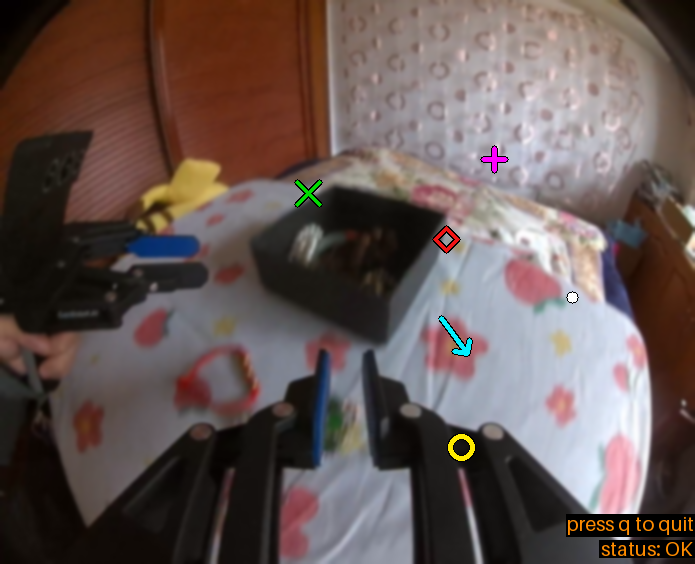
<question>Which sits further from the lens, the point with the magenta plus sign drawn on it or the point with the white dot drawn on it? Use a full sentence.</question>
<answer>Of the point with the white dot drawn on it and the point with the magenta plus sign drawn on it, the more remote from the camera is the point with the magenta plus sign drawn on it.</answer>
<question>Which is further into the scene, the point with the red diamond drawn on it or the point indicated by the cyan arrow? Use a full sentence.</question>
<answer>Of the point with the red diamond drawn on it and the point indicated by the cyan arrow, the camera is farther from the point with the red diamond drawn on it.</answer>
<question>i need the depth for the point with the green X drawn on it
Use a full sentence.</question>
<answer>The point with the green X drawn on it sits 39.6 centimeters from the camera.</answer>
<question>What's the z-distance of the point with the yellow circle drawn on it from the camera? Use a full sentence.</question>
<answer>Along the camera's viewing axis, the point with the yellow circle drawn on it is 6.4 centimeters out.</answer>
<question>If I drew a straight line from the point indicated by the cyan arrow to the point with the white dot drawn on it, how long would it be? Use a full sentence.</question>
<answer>The segment joining the point indicated by the cyan arrow and the point with the white dot drawn on it has a length of 17.4 centimeters.</answer>
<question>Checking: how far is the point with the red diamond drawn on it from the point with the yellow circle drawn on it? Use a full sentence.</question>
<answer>The point with the red diamond drawn on it and the point with the yellow circle drawn on it sit about 27.2 centimeters from each other.</answer>
